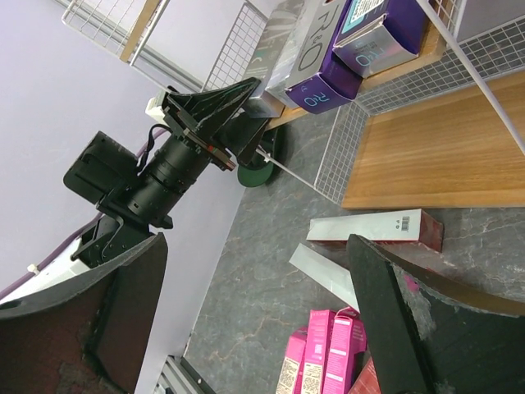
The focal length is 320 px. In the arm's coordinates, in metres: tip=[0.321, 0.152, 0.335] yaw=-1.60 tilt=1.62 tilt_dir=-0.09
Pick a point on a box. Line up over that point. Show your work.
Box: at (380, 37)
Where the gripper would land: (515, 371)
Offset right in the image ≈ 0.087 m, ignoring height (the point only appears left of the landing spot because of the viewpoint)
Offset up in the image ≈ 0.127 m
Image right, in the arm's axes = (cos(yaw), sin(yaw)) = (cos(-1.60), sin(-1.60)) = (-0.029, -1.000)
Image up, in the arm's axes = (-sin(yaw), cos(yaw)) = (1.000, -0.029)
Move = offset right × image right + offset up × image up = 0.087 × (-0.029, -1.000) + 0.127 × (1.000, -0.029) = (0.124, -0.091) m
New position = tip + move = (0.321, 0.152) + (0.124, -0.091) = (0.445, 0.061) m
Distance to move = √(0.124² + (-0.091)²) = 0.154 m
Lined up before the move (within 0.02 m)? 0.154 ≥ 0.02, so no
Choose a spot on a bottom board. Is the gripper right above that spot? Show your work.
Bottom board: at (440, 152)
Where the gripper would land: (515, 371)
Offset right in the image ≈ 0.048 m, ignoring height (the point only appears left of the landing spot because of the viewpoint)
Offset up in the image ≈ 0.272 m
Image right, in the arm's axes = (cos(yaw), sin(yaw)) = (cos(-1.60), sin(-1.60)) = (-0.029, -1.000)
Image up, in the arm's axes = (-sin(yaw), cos(yaw)) = (1.000, -0.029)
Move = offset right × image right + offset up × image up = 0.048 × (-0.029, -1.000) + 0.272 × (1.000, -0.029) = (0.271, -0.056) m
New position = tip + move = (0.321, 0.152) + (0.271, -0.056) = (0.592, 0.096) m
Distance to move = √(0.271² + (-0.056)²) = 0.277 m
Lined up (within 0.02 m)? 0.277 ≥ 0.02, so no
